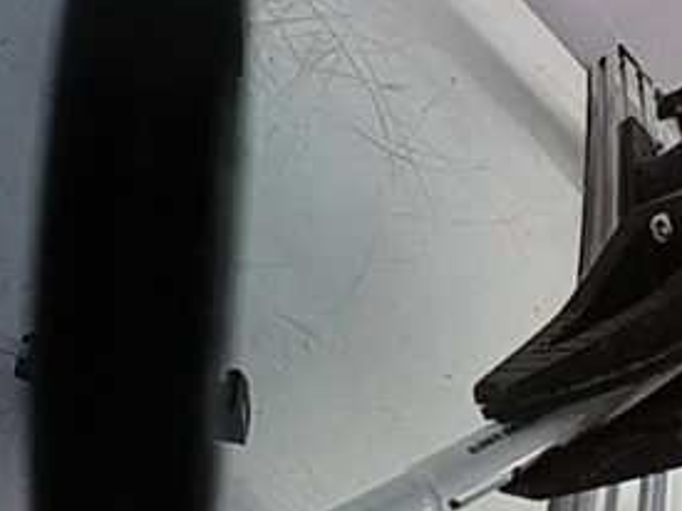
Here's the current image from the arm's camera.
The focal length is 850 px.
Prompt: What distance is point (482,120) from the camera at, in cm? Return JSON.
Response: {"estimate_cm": 52.1}

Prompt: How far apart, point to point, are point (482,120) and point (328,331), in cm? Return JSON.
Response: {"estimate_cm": 23.7}

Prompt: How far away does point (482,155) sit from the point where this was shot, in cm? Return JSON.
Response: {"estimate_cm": 49.8}

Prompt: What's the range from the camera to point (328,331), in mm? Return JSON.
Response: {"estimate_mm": 335}

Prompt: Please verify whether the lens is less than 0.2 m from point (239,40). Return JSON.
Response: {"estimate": false}

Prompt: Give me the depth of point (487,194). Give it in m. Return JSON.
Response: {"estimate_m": 0.480}

